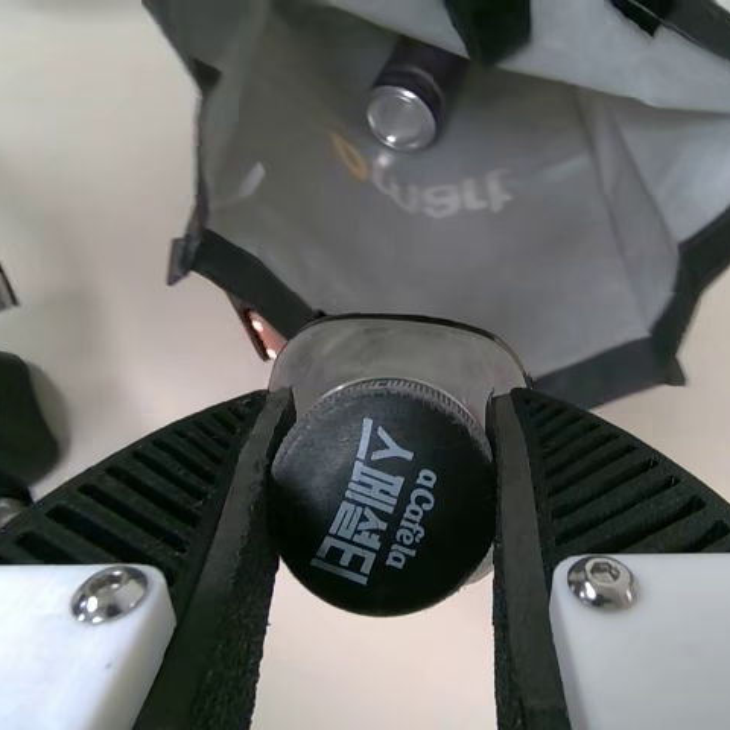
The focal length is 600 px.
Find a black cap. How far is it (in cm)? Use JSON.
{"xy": [384, 475], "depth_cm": 9.4}
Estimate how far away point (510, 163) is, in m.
0.442
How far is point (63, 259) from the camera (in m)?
0.414
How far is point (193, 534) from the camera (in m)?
0.078
